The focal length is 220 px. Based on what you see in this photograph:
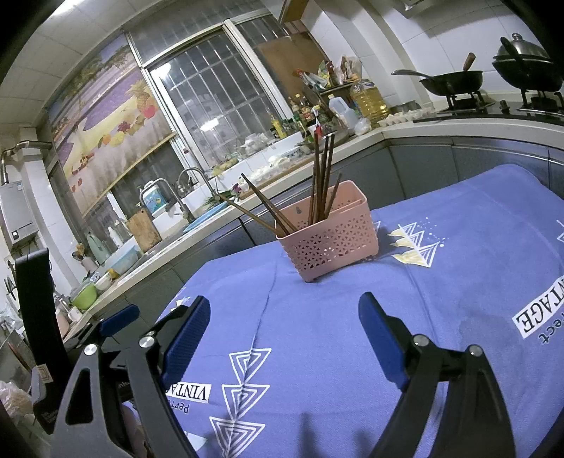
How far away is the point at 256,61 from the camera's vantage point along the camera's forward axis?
1.10 meters

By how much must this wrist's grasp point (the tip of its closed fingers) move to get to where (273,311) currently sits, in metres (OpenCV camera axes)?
(-0.020, 0.087, 0.242)

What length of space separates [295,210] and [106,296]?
113.7cm

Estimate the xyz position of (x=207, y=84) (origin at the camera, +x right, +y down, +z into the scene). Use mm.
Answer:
(-577, -1177, 1239)

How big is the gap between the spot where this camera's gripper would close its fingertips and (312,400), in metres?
0.17

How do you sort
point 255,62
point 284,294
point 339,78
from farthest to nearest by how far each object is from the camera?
point 255,62
point 339,78
point 284,294

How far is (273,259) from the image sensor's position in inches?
21.03

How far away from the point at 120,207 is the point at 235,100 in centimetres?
116.8

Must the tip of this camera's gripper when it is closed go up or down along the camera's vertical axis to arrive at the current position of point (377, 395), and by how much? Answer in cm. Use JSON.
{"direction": "down", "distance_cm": 12.8}

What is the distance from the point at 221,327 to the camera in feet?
1.30

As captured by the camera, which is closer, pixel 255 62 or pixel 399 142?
pixel 399 142

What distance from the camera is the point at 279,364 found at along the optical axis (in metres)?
0.27

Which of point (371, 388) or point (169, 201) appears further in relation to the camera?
point (169, 201)

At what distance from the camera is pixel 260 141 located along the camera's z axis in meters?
1.26

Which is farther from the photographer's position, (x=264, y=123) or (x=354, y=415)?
(x=264, y=123)

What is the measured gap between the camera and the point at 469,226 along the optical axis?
27.7cm

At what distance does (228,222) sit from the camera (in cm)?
84.8

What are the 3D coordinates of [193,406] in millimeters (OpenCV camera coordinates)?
(-146, 266, 252)

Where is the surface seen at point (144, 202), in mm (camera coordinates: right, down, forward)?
(-892, -248, 1168)

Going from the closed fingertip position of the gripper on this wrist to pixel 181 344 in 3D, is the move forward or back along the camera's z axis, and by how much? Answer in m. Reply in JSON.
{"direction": "back", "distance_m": 0.052}

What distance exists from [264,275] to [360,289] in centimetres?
23.6

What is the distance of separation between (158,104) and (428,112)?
160.4cm

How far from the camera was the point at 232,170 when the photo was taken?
1267mm

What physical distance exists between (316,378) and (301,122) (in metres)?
1.39

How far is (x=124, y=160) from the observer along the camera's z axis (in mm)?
1137

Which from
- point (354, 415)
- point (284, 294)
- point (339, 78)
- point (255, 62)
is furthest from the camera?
point (255, 62)

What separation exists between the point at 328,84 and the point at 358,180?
687 millimetres
